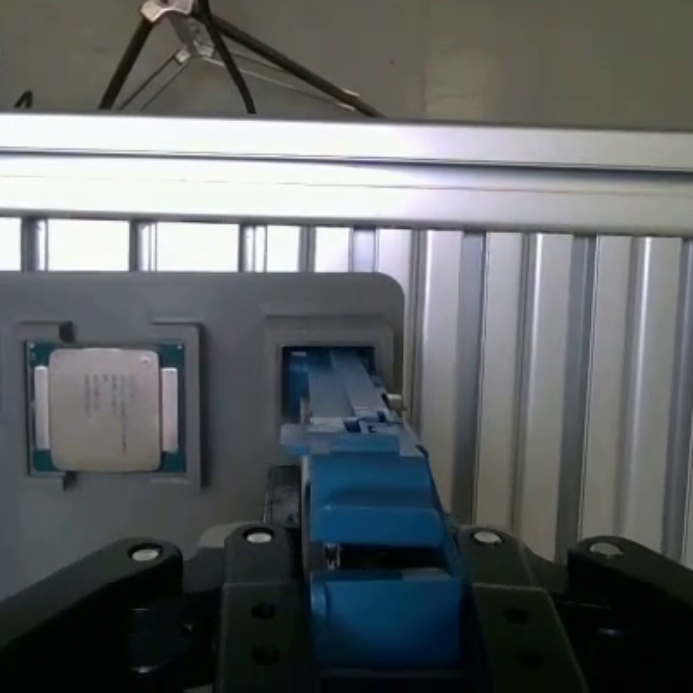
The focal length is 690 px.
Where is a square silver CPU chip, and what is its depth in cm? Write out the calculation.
Location: (104, 390)
Endpoints: (105, 349), (105, 471)
Apparent span = 471 - 349 = 122 px
True span: about 4.2 cm
Distance = focal length * true span / apparent span = 690 * 4.2 / 122 = 23.8 cm
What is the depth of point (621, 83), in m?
1.041
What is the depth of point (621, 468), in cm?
25.3
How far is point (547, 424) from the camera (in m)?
0.252
